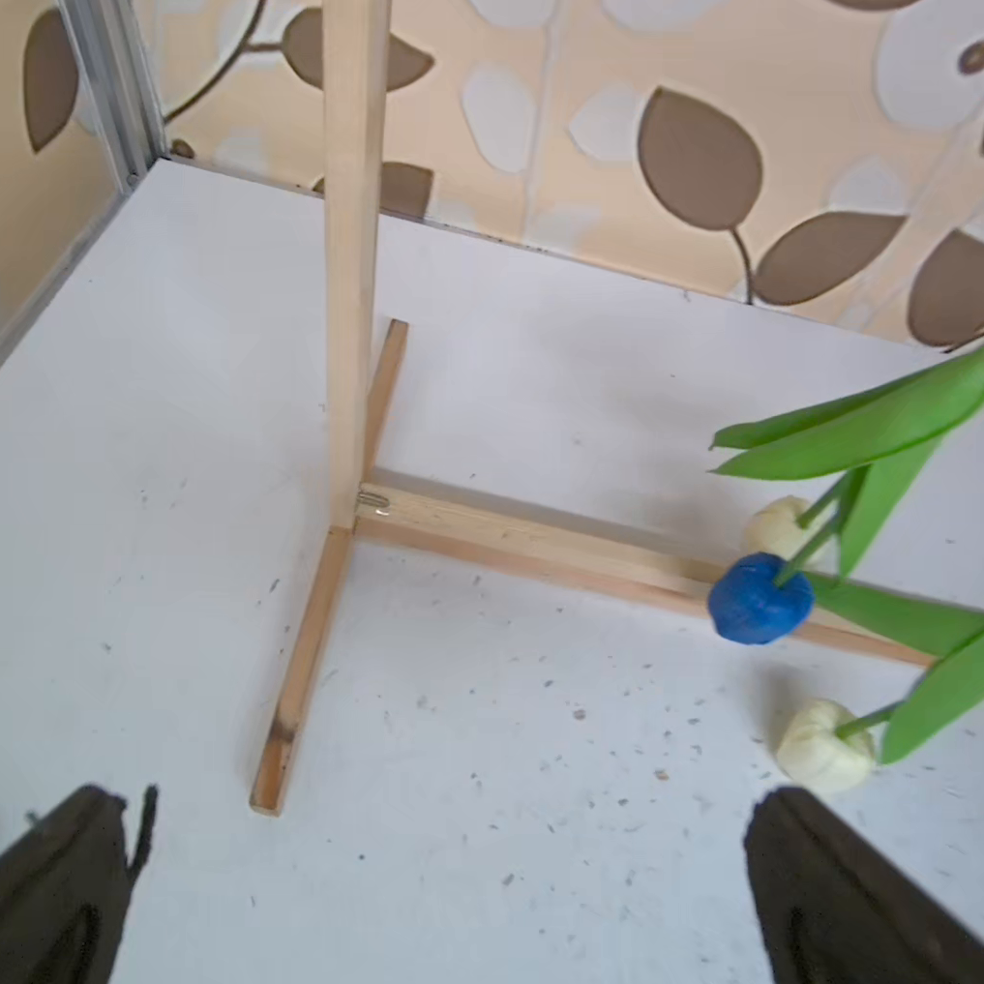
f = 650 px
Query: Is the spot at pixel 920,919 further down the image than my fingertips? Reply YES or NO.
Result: YES
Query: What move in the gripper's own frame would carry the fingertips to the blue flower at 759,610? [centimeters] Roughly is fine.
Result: right: 15, down: 11, forward: 18
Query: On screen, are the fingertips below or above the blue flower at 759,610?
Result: below
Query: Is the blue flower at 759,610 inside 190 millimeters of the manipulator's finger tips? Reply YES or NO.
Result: NO
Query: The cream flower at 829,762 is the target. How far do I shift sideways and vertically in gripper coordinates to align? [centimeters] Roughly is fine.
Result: right: 18, down: 17
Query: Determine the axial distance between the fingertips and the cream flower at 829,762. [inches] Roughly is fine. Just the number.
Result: 6
